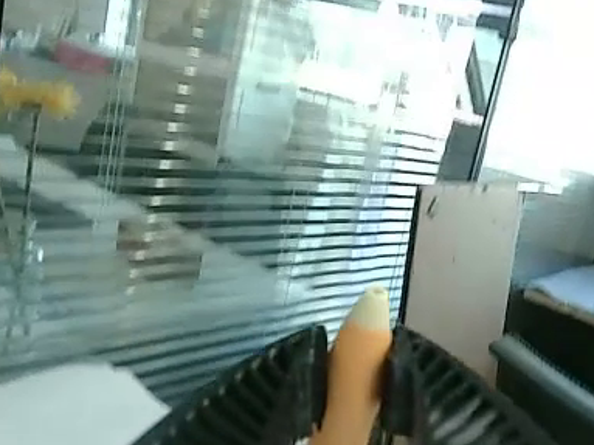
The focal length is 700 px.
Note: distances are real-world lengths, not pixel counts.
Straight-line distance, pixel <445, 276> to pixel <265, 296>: three hundred seventy-four millimetres.
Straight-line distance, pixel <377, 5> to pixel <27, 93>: five hundred twenty-five millimetres.
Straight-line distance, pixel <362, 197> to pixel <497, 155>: three hundred eighty-six millimetres.
